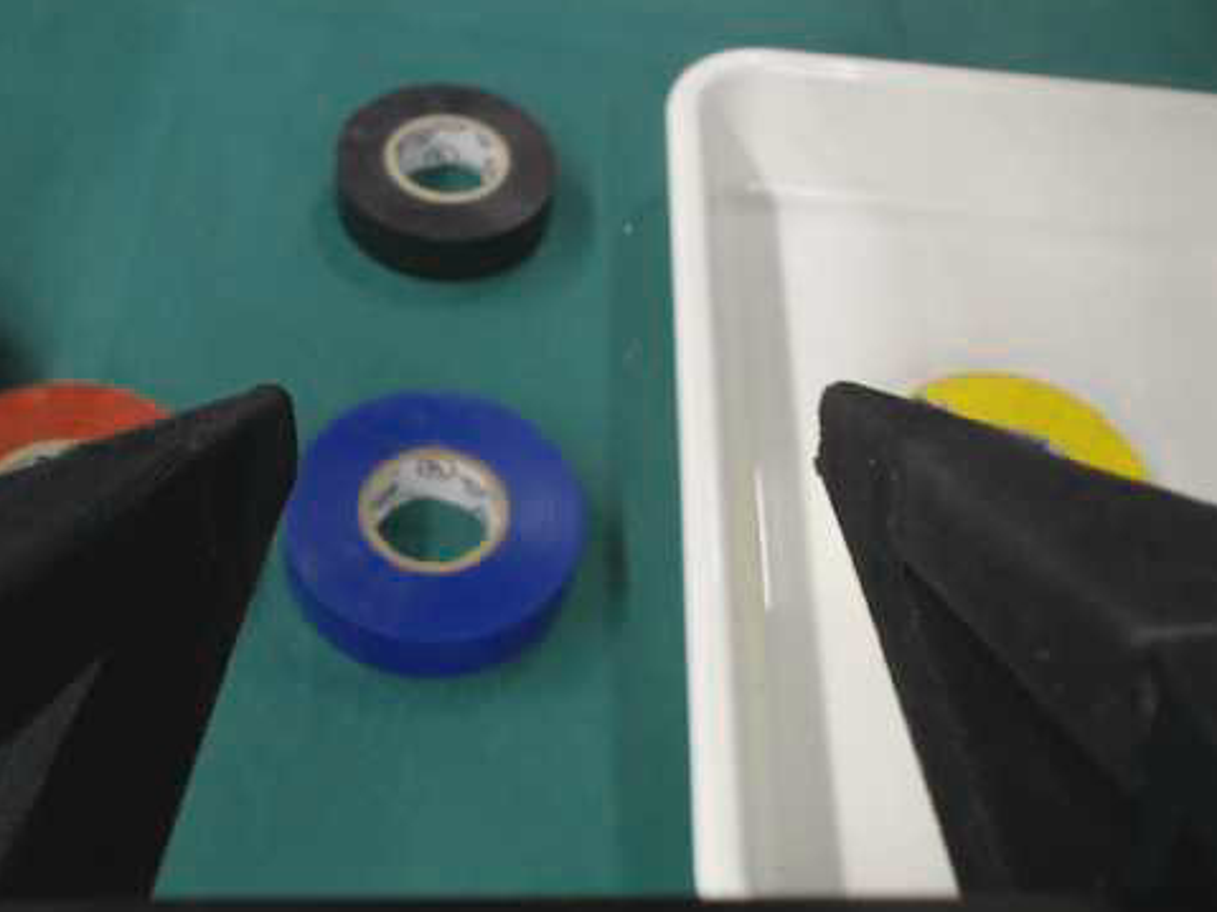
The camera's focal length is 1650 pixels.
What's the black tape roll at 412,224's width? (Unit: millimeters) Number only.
62

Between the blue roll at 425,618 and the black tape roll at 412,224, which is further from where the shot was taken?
black tape roll

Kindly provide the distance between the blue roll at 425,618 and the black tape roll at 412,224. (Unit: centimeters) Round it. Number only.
13

